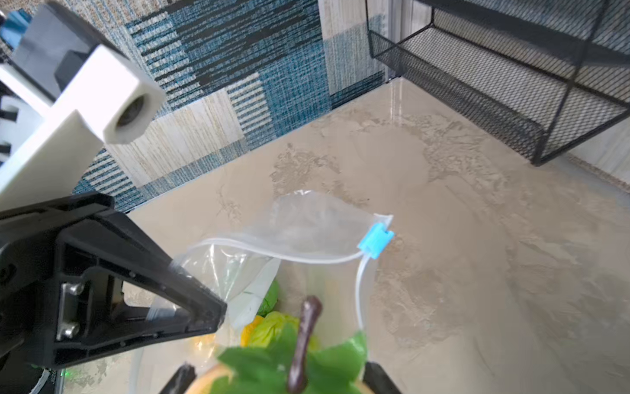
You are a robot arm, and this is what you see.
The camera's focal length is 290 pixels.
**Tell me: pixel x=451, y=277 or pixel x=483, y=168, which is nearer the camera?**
pixel x=451, y=277

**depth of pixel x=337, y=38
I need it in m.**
0.611

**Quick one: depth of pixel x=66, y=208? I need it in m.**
0.136

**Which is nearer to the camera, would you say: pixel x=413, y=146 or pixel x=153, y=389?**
pixel x=153, y=389

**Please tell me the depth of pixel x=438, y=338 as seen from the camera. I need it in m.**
0.311

